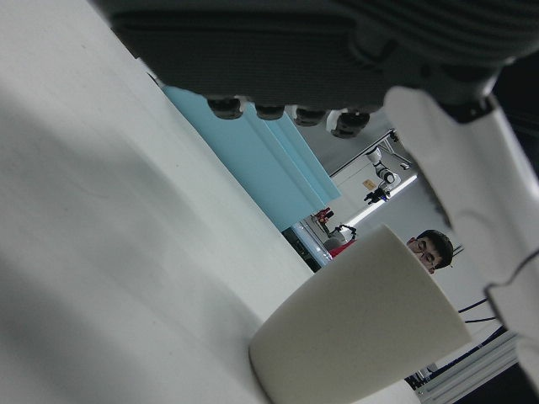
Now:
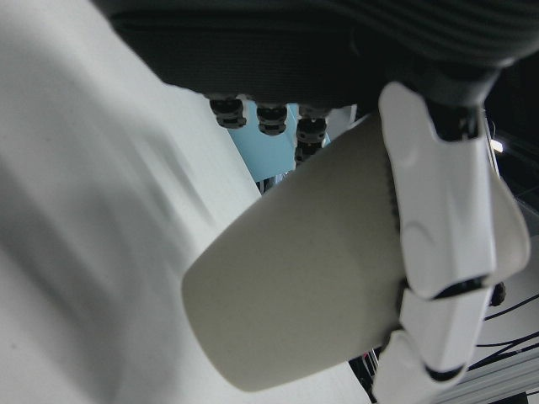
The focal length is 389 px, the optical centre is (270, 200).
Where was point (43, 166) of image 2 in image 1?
[237, 324]
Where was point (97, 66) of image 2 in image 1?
[206, 223]
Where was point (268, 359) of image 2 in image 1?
out of view
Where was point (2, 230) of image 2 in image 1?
[252, 376]
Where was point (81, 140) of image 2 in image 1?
[233, 291]
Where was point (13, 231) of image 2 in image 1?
[253, 373]
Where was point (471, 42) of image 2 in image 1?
on the gripper
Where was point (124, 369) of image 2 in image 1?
out of view
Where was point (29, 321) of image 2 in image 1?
out of view
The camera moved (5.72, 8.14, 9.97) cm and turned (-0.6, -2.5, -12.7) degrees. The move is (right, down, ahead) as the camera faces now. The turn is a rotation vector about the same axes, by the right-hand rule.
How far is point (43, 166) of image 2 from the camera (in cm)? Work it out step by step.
In image 1: (237, 324)
Lens distortion: small
Without the rotation = (237, 324) rotated by (0.6, 2.5, 12.7) degrees = (228, 311)
Parallax in x = 228 − 43 = 185 px
Pixels from centre = 228 − 270 = -42 px
Depth = (focal length × move right − pixels from centre × move ahead) ÷ parallax = (389 × 5.72 − (-42) × 9.97) ÷ 185 = (2225.08 − (-418.74)) ÷ 185 = 2643.82 ÷ 185 = 14.3 cm
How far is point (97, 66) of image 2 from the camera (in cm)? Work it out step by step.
In image 1: (206, 223)
Lens distortion: small
Without the rotation = (206, 223) rotated by (0.6, 2.5, 12.7) degrees = (220, 206)
Parallax in y = 206 − 66 = 140 px
Pixels from centre = 206 − 200 = 6 px
Depth = (focal length × move down − pixels from centre × move ahead) ÷ parallax = (389 × 8.14 − 6 × 9.97) ÷ 140 = (3166.46 − 59.82) ÷ 140 = 3106.64 ÷ 140 = 22.2 cm
